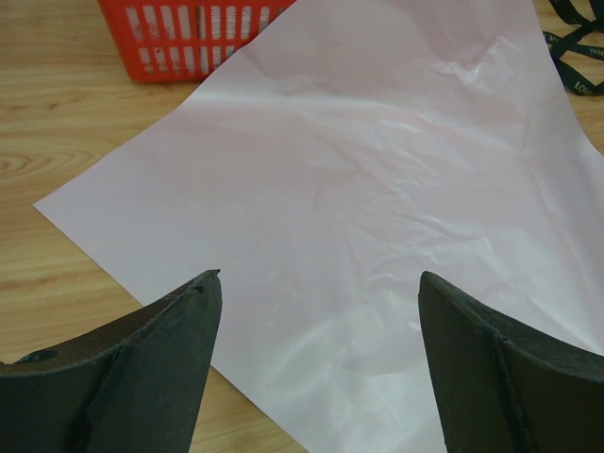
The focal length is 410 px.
shallower of the point at (x=277, y=137) and the point at (x=218, y=364):
the point at (x=218, y=364)
camera distance the point at (x=368, y=38) minus the point at (x=329, y=389):
7.0 cm
depth of the point at (x=91, y=227):
37.9 cm
lens-to-point at (x=293, y=214) distance:
42.4 cm
straight-line distance the point at (x=368, y=38) to the point at (x=329, y=389):
35.1 cm
the point at (x=104, y=116) observed depth:
43.3 cm
